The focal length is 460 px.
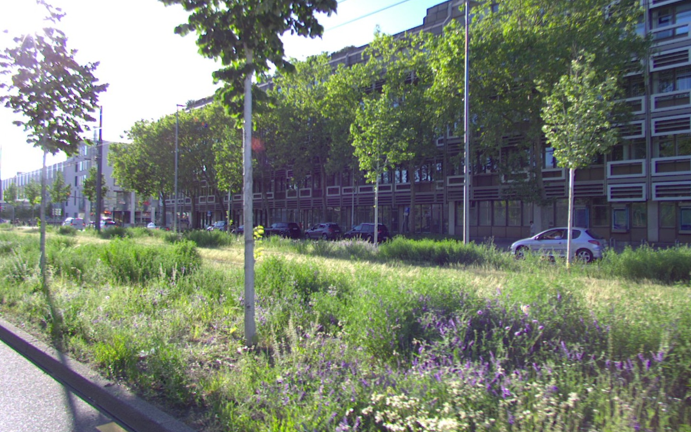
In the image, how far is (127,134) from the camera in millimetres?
69429

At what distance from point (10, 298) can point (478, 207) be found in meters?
40.0

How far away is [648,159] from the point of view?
1141 inches

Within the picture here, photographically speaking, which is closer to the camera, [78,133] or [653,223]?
[78,133]

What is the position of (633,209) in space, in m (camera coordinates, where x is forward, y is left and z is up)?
(30.59, -19.40, 0.43)

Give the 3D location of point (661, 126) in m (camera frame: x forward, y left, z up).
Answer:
(29.48, -20.57, 5.69)

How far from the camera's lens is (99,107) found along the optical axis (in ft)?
33.5

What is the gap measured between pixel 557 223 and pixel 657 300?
95.9 feet

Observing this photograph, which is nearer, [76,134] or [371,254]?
[76,134]

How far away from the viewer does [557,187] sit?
3386 centimetres

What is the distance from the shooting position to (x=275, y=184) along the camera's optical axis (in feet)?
203

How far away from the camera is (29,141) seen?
31.8ft

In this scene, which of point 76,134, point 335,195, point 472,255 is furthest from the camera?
point 335,195

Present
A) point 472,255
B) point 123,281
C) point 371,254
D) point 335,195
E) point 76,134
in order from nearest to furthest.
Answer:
point 123,281 → point 76,134 → point 472,255 → point 371,254 → point 335,195

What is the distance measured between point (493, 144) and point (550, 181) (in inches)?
461

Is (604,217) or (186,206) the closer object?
(604,217)

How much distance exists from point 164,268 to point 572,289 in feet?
25.3

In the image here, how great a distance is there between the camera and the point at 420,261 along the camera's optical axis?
13.4 meters

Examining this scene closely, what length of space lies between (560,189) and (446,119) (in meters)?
12.9

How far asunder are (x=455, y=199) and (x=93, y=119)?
33.3 metres

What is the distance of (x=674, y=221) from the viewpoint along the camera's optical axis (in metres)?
29.2

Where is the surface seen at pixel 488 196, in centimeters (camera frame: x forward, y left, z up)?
(3667, -1148, 153)

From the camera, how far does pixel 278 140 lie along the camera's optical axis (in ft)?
144
